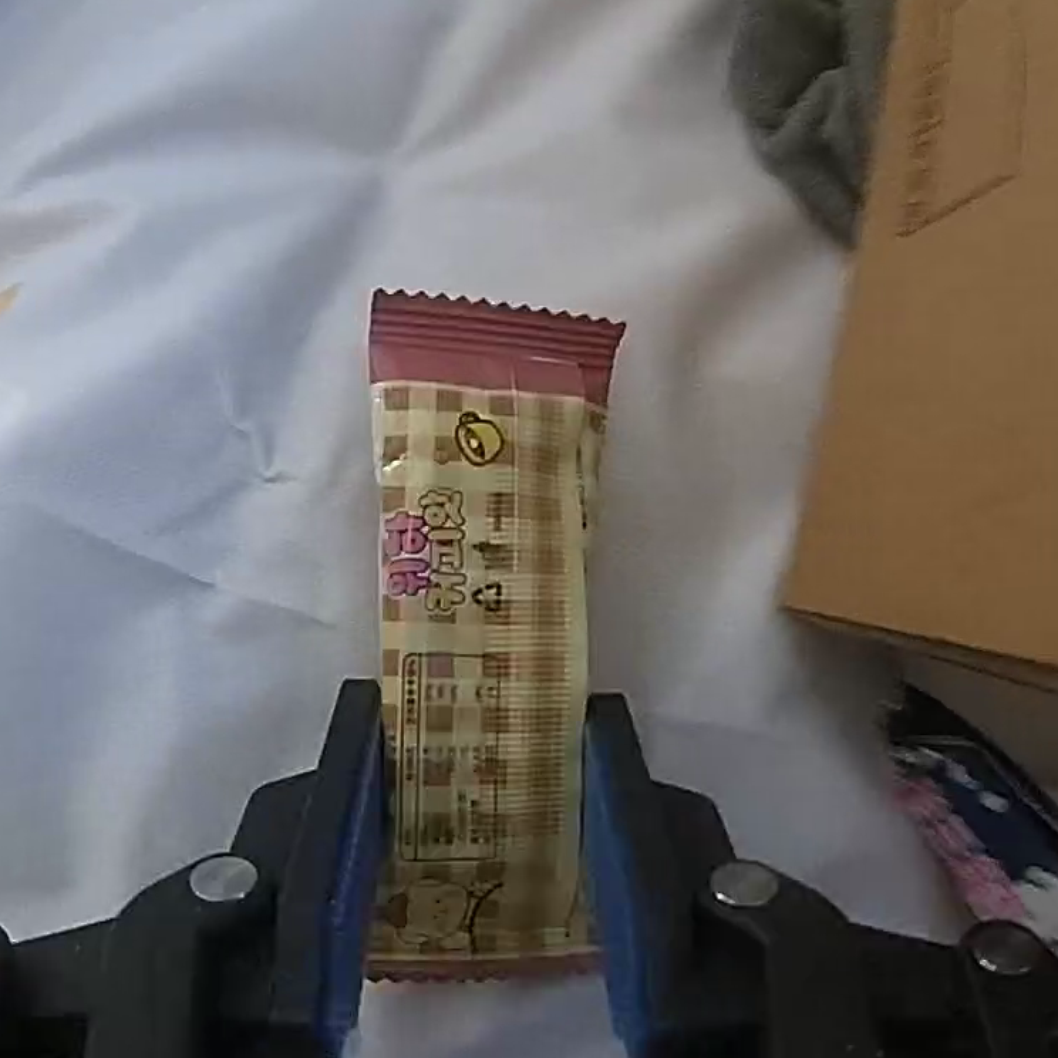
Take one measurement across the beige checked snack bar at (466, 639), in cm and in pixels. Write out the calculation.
Real size ≈ 2.8 cm
Endpoints: (380, 635), (589, 645)
Size in pixels = sqrt((589 - 380)^2 + (645 - 635)^2) = 209 px
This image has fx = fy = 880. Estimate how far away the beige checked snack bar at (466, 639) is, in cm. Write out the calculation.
Depth = focal length * real size / size in pixels = 880 * 2.8 / 209 = 11.8 cm
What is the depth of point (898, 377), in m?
0.12
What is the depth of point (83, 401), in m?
0.13
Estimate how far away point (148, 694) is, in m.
0.12
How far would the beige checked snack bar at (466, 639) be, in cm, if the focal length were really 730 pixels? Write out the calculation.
Depth = focal length * real size / size in pixels = 730 * 2.8 / 209 = 9.8 cm
